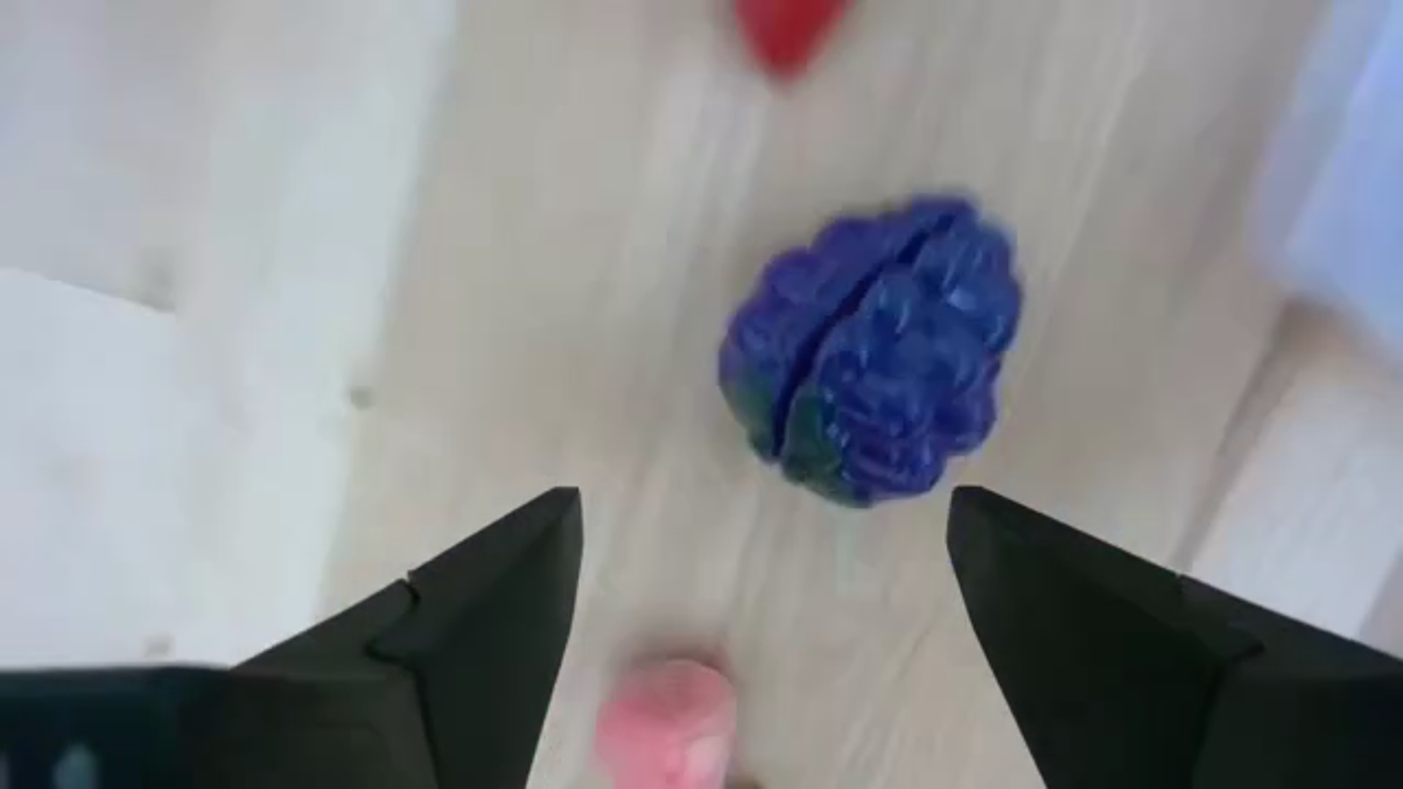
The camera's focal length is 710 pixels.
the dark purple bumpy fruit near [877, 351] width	2 inches
